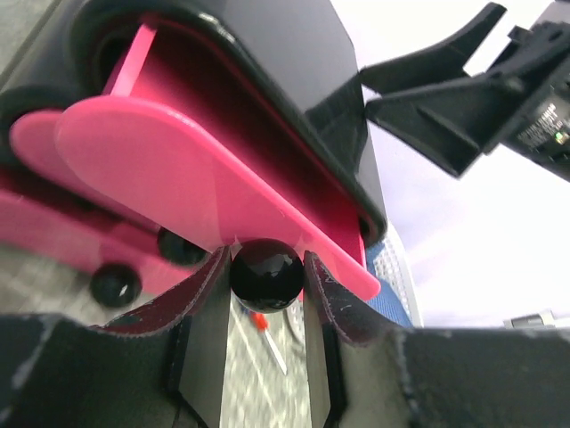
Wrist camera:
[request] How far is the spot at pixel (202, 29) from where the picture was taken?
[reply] 110 mm
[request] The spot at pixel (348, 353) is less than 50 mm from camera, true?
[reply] yes
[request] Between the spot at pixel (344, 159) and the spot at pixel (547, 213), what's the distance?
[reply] 677 mm
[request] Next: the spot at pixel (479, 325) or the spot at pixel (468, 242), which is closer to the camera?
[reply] the spot at pixel (468, 242)
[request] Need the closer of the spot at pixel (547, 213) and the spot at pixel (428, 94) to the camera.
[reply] the spot at pixel (428, 94)
